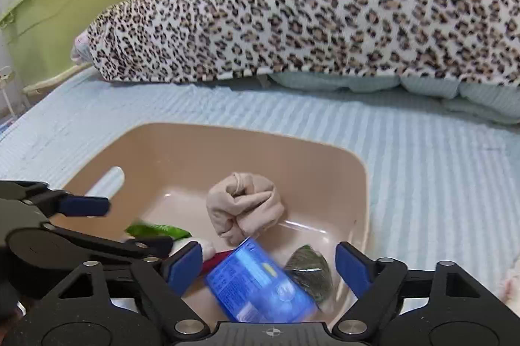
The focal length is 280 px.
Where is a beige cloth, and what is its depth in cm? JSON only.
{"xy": [244, 204], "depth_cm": 27.3}
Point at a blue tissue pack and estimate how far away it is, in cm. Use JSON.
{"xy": [250, 286], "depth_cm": 23.5}
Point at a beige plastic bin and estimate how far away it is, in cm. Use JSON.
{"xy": [170, 164], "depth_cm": 36.3}
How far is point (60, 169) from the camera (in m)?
0.447
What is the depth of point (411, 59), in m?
0.452
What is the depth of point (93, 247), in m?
0.130
